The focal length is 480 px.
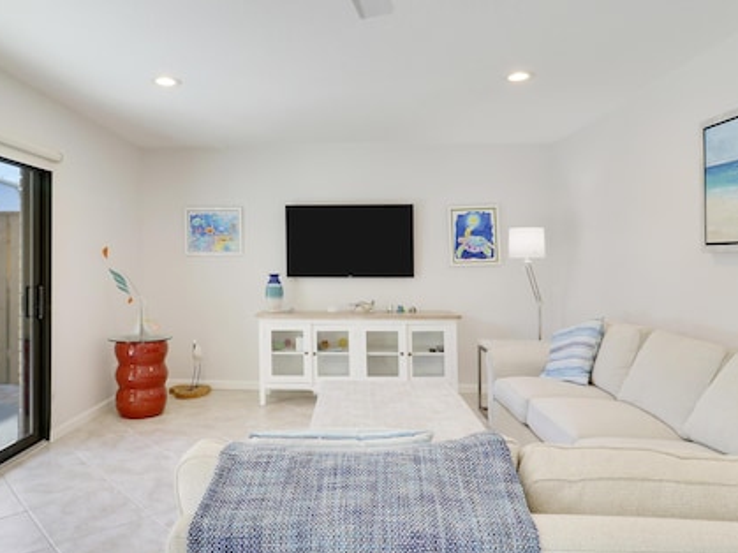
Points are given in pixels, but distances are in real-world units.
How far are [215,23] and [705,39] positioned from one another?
95.2 inches

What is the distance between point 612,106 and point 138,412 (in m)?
4.17

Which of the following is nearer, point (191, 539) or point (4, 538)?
point (191, 539)

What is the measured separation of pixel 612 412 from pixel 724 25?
75.1 inches

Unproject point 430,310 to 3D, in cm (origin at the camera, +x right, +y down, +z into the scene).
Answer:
(54, 32, 456)

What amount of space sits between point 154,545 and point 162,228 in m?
3.15

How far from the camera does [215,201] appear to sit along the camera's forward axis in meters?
4.47

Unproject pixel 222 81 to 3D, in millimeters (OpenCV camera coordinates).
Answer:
(-904, -1186, 2842)

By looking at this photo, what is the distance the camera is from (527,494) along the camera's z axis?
3.26ft

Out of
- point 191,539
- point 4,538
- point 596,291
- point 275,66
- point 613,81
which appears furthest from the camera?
point 596,291

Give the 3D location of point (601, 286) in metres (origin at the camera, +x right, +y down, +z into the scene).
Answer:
(1.76, 0.08, 3.94)

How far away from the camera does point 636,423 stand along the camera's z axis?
2371 mm

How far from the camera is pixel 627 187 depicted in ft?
11.6

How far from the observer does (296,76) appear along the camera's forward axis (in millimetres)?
2833

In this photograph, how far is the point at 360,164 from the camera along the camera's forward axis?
455 centimetres

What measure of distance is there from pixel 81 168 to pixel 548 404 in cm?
353

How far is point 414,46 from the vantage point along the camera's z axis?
2517 millimetres

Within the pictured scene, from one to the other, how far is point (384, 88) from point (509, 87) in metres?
0.79

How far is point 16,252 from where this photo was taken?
2.87 metres

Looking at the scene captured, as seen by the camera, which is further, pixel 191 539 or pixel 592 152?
pixel 592 152

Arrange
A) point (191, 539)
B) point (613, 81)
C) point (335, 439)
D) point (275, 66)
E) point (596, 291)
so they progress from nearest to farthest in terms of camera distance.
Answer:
1. point (191, 539)
2. point (335, 439)
3. point (275, 66)
4. point (613, 81)
5. point (596, 291)

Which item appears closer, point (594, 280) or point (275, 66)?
point (275, 66)

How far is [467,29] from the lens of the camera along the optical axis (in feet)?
7.74
